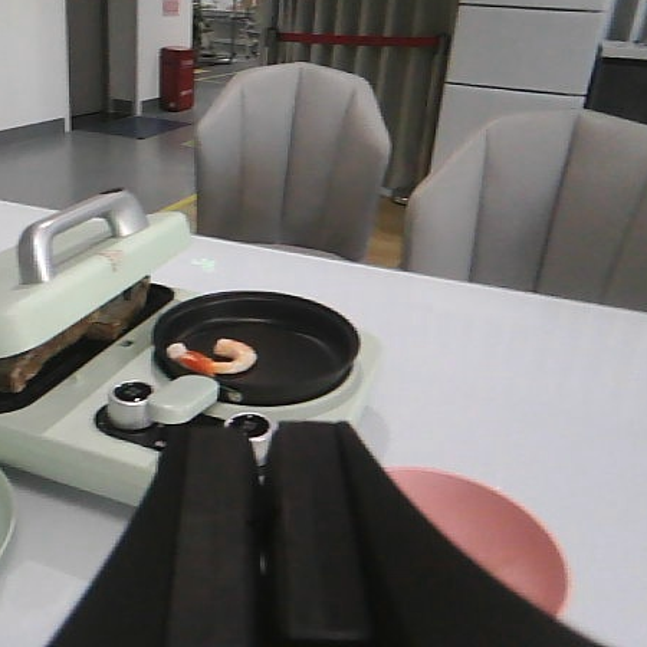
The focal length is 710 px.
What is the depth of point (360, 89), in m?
1.76
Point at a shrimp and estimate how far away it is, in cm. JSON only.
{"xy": [240, 355], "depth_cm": 55.3}
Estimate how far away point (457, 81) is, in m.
3.07
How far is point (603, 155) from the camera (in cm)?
121.7
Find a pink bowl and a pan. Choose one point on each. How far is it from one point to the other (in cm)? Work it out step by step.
Pink bowl: pixel (493, 528), depth ≈ 41.4 cm
Pan: pixel (304, 344), depth ≈ 59.5 cm
Difference in the image plane ≈ 13.1 cm
Depth difference = 59.5 − 41.4 = 18.1 cm
Total distance = √(difference in the image plane² + depth difference²) = √(13.1² + 18.1²) = 22.3 cm
